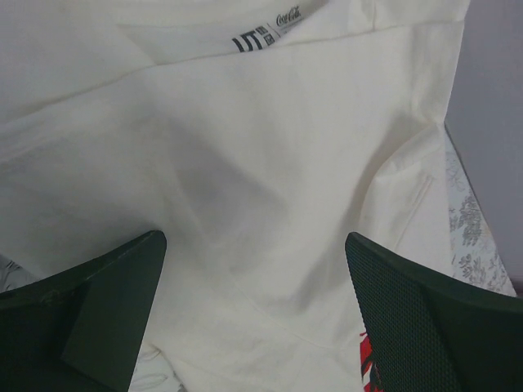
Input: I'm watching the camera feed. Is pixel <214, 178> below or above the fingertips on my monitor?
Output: Pixel <214, 178> appears above the fingertips in the 2D image.
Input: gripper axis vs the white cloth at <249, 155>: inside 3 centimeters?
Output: yep
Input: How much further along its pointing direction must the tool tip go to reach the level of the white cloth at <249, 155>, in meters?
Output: For the fingertips to be even with the white cloth at <249, 155>, the arm must advance 0.041 meters.
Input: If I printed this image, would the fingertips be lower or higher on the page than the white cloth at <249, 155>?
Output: The fingertips are lower in the image.
